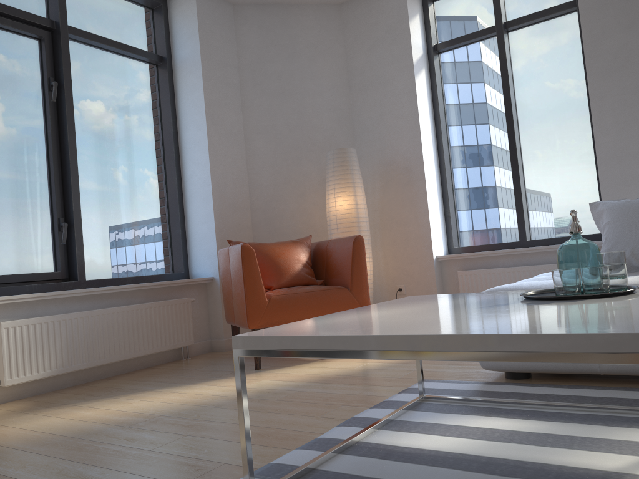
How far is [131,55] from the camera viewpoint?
450 centimetres

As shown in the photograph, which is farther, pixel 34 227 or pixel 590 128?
pixel 590 128

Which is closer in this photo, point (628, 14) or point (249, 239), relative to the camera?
point (628, 14)

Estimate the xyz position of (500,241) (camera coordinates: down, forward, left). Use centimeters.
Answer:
(1, 477, -156)

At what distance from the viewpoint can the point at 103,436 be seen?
2.24 metres

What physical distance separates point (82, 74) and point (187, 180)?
1112mm

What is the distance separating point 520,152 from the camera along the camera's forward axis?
15.3 feet

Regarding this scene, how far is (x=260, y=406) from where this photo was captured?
2.50 meters

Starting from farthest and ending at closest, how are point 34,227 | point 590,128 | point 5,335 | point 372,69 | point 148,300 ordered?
point 372,69, point 590,128, point 148,300, point 34,227, point 5,335

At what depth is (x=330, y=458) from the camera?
5.58 feet

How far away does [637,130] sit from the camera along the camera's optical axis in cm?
378

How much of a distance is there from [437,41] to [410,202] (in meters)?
1.56

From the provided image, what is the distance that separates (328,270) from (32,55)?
2.55 meters

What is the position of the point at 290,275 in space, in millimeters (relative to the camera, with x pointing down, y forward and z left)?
(252, 3816, 200)

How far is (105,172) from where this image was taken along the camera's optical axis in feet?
13.8

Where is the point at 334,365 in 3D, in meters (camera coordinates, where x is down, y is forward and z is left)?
(0.76, 3.36, -0.09)

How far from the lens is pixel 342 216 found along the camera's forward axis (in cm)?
445

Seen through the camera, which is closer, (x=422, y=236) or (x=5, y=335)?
(x=5, y=335)

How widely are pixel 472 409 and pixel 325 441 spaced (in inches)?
23.6

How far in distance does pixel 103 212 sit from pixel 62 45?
47.5 inches

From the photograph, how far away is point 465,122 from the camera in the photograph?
493cm

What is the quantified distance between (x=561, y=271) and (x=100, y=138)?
3.63 metres

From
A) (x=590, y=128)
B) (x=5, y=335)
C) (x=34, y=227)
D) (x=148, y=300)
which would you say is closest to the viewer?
(x=5, y=335)
